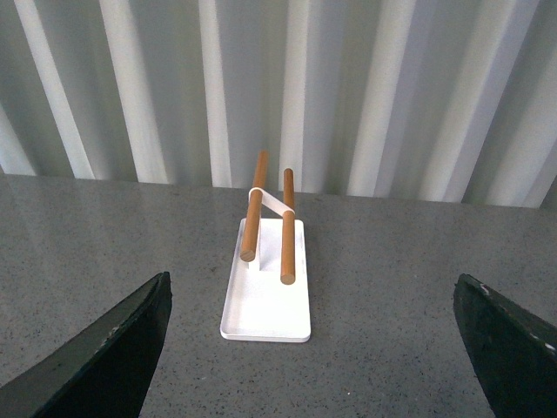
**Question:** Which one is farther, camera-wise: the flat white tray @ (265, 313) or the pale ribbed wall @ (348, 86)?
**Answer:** the pale ribbed wall

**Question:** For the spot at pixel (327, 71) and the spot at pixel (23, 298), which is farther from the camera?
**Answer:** the spot at pixel (327, 71)

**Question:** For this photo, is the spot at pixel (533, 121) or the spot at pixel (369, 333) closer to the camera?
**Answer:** the spot at pixel (369, 333)

